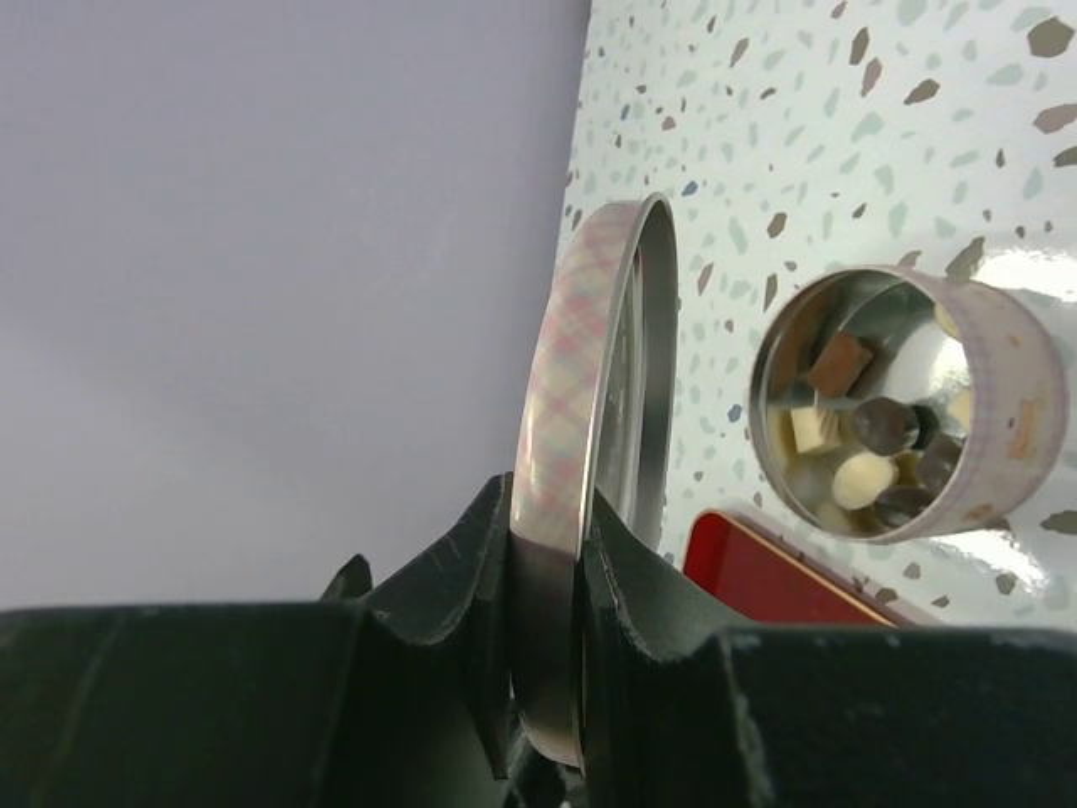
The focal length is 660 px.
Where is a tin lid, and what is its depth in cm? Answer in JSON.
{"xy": [599, 388], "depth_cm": 11.0}
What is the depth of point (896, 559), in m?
0.367
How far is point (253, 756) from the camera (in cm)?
3.0
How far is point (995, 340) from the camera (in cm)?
27.8
